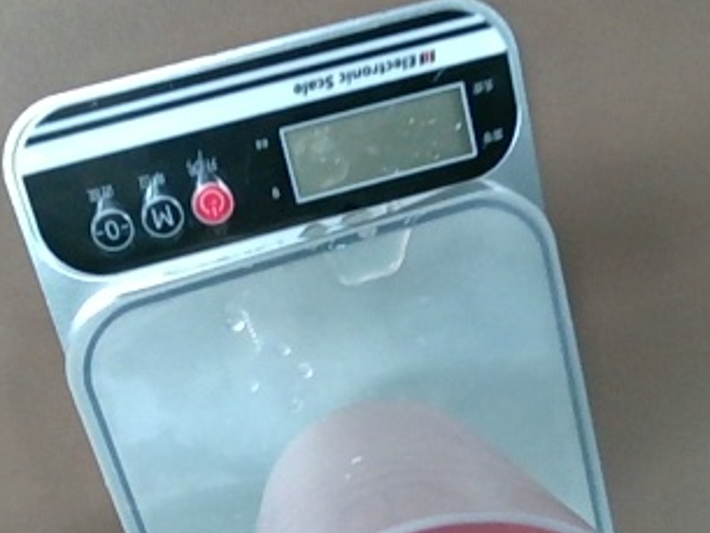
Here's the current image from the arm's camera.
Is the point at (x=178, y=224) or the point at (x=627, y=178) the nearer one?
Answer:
point at (x=178, y=224)
